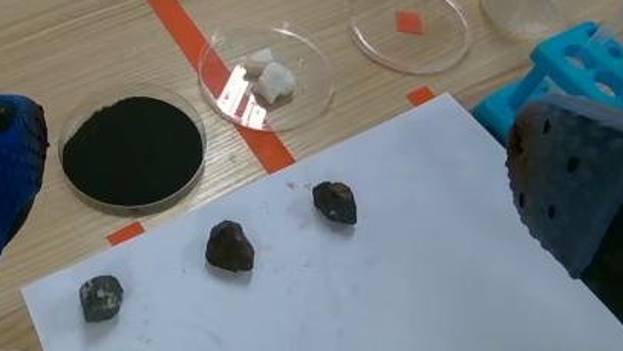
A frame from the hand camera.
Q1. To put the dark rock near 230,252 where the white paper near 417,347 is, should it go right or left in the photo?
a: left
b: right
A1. b

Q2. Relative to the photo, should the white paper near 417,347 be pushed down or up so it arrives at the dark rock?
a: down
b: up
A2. b

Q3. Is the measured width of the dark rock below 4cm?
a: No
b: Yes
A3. b

